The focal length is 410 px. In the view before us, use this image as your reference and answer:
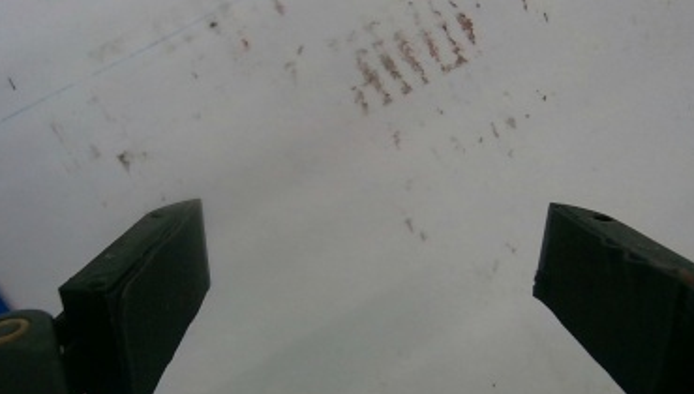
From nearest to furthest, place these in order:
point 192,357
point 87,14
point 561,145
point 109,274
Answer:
point 109,274 < point 87,14 < point 192,357 < point 561,145

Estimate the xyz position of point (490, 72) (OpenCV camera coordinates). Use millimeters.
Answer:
(74, -65, 213)

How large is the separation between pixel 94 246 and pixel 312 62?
0.138m

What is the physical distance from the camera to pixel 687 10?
0.752 feet

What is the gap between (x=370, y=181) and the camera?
20.9 cm

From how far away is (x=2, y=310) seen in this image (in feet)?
0.598

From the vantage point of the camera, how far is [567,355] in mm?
241

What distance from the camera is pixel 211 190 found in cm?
19.6

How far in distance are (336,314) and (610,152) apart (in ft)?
0.576

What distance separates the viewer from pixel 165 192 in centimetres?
19.3

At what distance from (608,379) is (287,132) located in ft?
0.779

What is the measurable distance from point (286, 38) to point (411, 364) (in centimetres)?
18.3

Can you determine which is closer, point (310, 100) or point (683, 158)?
point (310, 100)

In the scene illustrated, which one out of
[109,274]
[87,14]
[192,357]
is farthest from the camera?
[192,357]

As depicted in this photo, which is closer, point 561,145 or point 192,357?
point 192,357

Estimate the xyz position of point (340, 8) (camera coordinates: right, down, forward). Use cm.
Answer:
(-0.3, -9.2, 19.7)

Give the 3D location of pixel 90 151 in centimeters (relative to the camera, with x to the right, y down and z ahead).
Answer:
(-12.0, -2.2, 18.5)

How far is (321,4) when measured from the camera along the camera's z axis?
19.5cm

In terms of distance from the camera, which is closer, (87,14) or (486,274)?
(87,14)

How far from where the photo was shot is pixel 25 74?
0.580 feet

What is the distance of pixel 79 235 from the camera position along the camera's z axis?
0.619 feet

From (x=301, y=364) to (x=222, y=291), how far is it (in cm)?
5.7

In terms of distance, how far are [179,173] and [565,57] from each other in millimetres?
209
